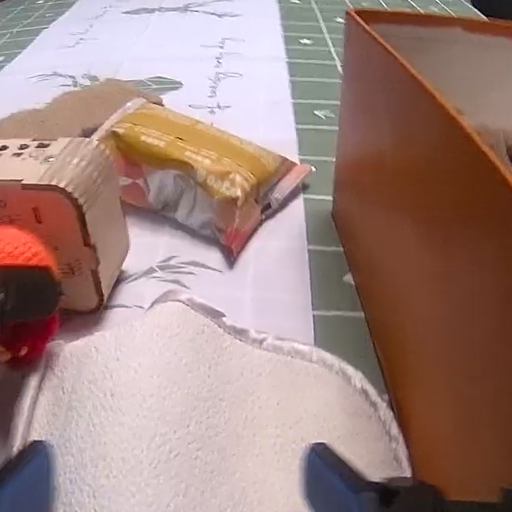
Is the yellow snack packet too wide to fit in the gripper, which opens to 0.07 m?
Options: No | Yes
Answer: No
To end up at the toy, should the white fluffy cloth @ [207, 440] be nudged left or right?
Options: right | left
Answer: left
Is the toy on the right-hand or left-hand side of the yellow snack packet in this picture?
Options: left | right
Answer: left
